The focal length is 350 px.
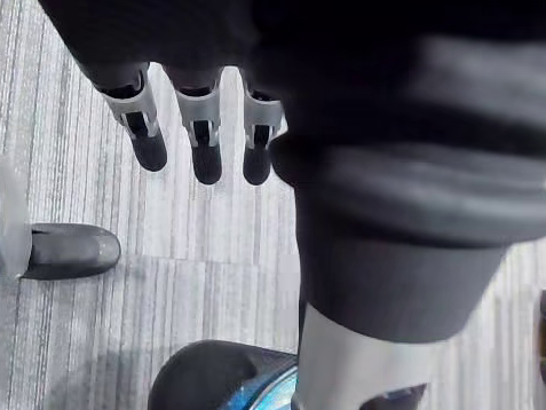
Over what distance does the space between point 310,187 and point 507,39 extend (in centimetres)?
3.4

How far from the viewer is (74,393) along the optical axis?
431 millimetres

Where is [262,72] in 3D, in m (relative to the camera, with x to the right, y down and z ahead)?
(-0.002, -0.024, 0.065)

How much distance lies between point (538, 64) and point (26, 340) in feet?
1.75

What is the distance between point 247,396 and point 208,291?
25.7 cm

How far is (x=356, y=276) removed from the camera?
65 mm

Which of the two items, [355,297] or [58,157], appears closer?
[355,297]

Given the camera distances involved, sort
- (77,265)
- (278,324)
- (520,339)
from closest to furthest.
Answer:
1. (77,265)
2. (278,324)
3. (520,339)

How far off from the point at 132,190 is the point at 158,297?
6.21 inches

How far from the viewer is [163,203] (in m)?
0.51

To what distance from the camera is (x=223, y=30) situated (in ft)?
0.22

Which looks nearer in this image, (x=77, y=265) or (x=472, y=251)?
(x=472, y=251)

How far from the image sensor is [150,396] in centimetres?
47.1

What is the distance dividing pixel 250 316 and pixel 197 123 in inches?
17.94

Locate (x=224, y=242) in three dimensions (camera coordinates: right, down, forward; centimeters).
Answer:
(-7.7, 6.0, 54.6)

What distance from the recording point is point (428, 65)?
1.98 inches

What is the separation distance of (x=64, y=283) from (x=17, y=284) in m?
0.05

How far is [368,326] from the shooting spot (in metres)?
0.07

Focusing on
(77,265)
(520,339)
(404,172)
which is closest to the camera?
(404,172)

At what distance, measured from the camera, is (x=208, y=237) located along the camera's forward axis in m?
0.54

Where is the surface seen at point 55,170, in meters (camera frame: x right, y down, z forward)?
(-0.284, -0.045, 0.454)

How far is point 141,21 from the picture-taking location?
6.9cm
